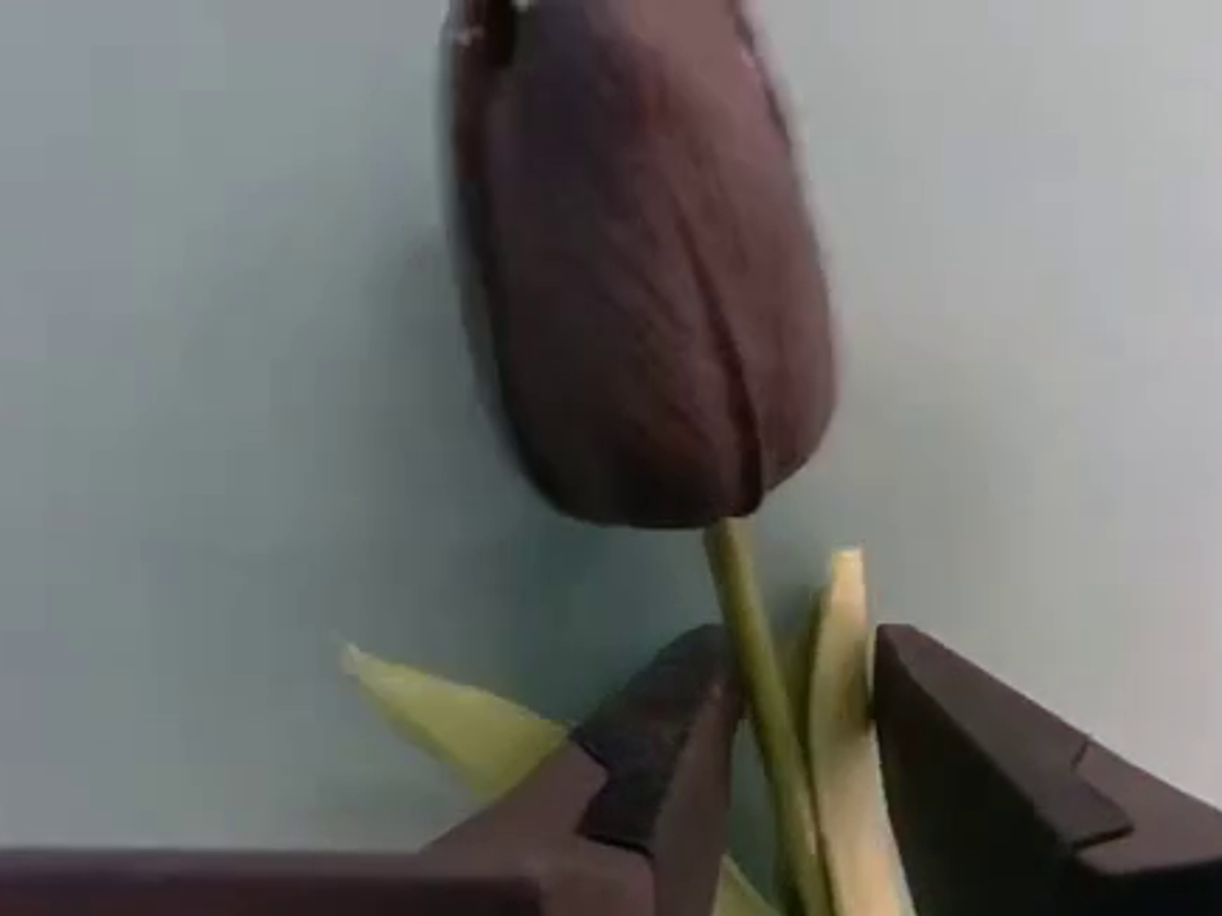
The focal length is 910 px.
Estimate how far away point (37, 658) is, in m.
0.083
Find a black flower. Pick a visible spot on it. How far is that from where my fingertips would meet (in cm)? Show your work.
Where the fingertips would meet: at (809, 672), depth ≈ 11.0 cm
Black flower: at (639, 257), depth ≈ 6.3 cm
Forward = object depth − fingertip depth = 6.3 − 11.0 = -4.7 cm
Right of the fingertips ≈ -1.6 cm
Down from the fingertips ≈ -3.7 cm
Straight-line distance = √(forward² + right² + down²) = √((-4.7)² + (-1.6)² + (-3.7)²) = 6.2 cm
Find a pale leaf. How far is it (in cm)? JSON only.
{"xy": [838, 734], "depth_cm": 9.7}
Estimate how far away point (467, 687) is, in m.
0.094
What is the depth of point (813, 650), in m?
0.098
